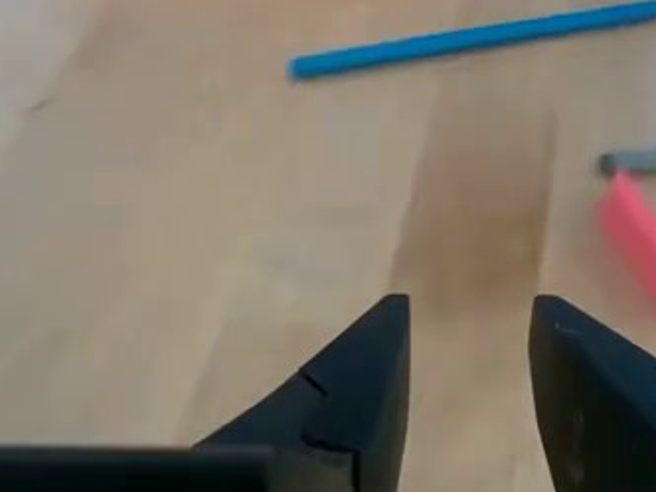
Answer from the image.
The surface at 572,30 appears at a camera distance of 246 millimeters.
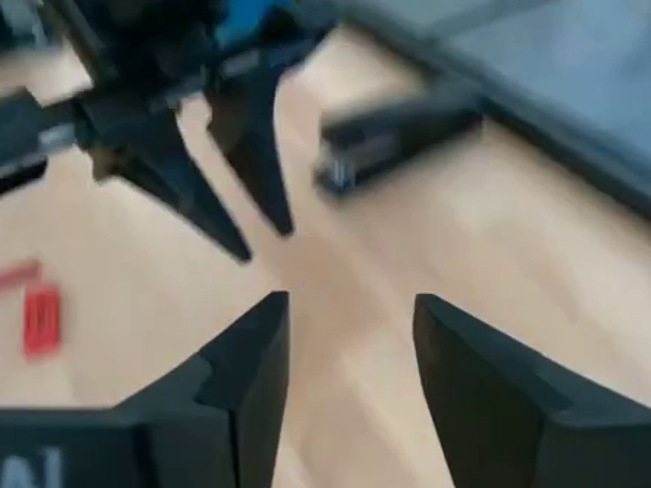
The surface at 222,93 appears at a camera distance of 219 millimeters.
